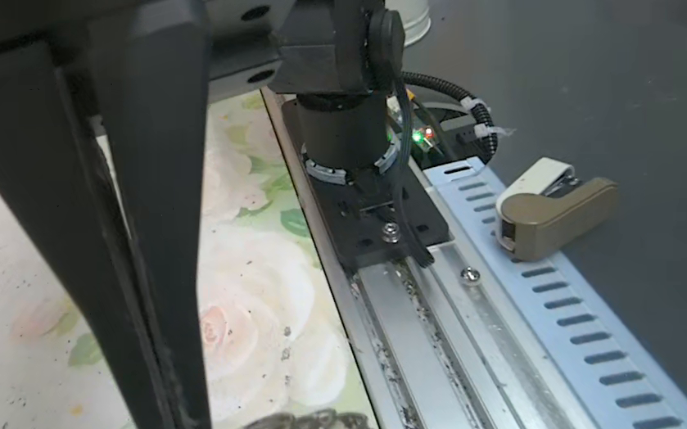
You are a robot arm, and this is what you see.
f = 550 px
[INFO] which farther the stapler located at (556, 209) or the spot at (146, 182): the stapler located at (556, 209)
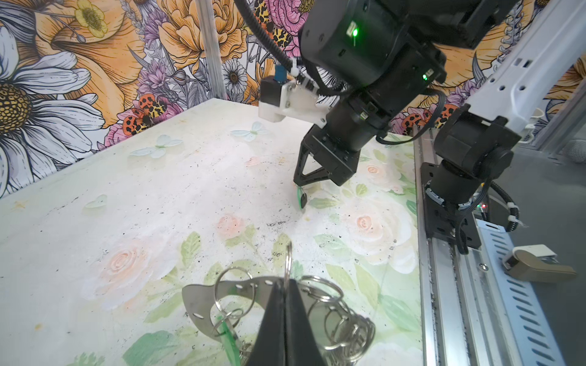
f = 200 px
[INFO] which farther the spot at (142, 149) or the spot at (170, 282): the spot at (142, 149)
